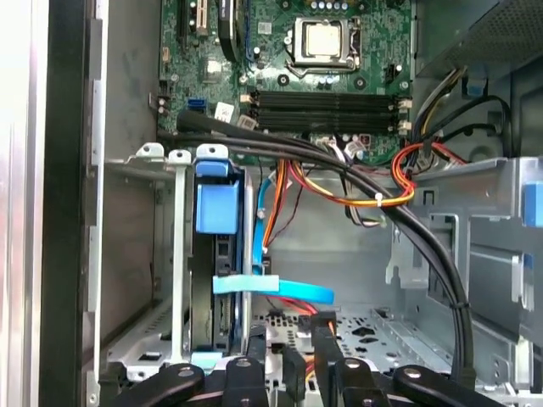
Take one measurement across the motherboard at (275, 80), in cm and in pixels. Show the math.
Real span ≈ 24.3 cm
Opposite edges: (160, 79), (410, 82)
Span in the image = √((410 - 160)² + (82 - 79)²) = 250 px
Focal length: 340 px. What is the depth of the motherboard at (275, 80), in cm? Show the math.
Distance = focal length · real span / span in the image = 340 · 24.3 / 250 = 33.0 cm
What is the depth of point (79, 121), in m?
0.166
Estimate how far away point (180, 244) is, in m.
0.187
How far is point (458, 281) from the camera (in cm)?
21.1
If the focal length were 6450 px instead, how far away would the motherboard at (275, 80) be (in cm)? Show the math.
Distance = focal length · real span / span in the image = 6450 · 24.3 / 250 = 626.9 cm
